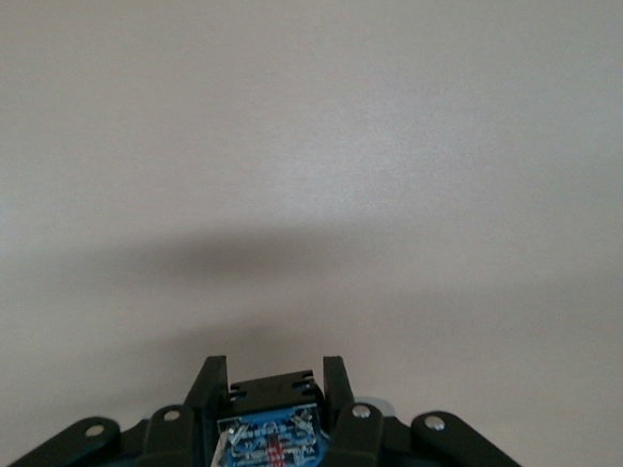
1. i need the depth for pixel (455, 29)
Roughly 24.1 centimetres.
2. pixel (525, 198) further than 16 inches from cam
No.
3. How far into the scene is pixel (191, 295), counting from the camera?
Estimated at 24.6 centimetres.
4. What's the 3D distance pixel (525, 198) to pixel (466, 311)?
Around 7.6 centimetres, point to point.
